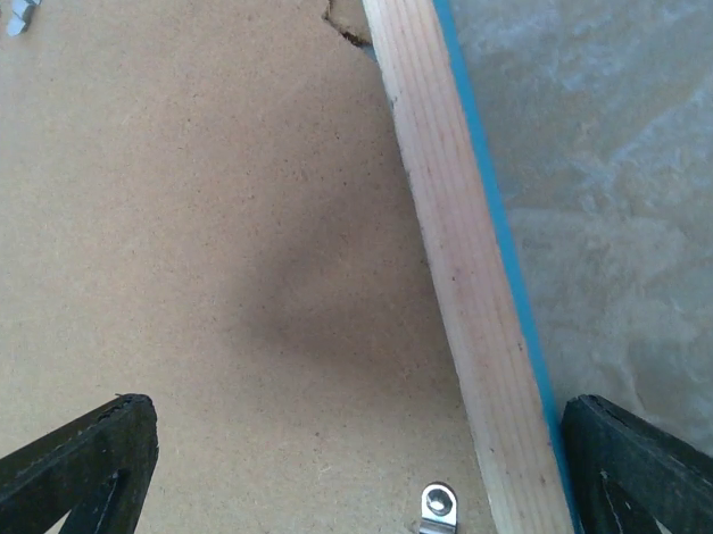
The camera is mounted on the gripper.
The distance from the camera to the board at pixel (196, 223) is 14 cm.
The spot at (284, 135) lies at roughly 13 cm from the camera.
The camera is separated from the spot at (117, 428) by 8 cm.
